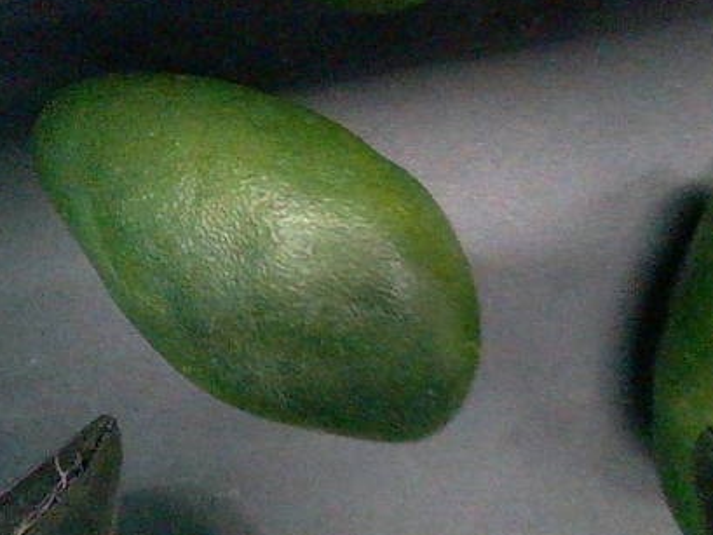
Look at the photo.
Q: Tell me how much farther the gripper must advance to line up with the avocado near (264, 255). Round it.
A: Along the gripper's pointing direction, the avocado near (264, 255) lies ahead of the fingertips by 1in.
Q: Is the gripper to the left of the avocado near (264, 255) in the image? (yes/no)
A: no
